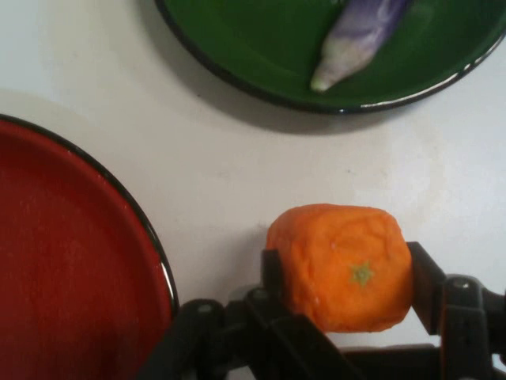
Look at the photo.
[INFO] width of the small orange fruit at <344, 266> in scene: 44 millimetres
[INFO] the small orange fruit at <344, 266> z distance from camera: 160 millimetres
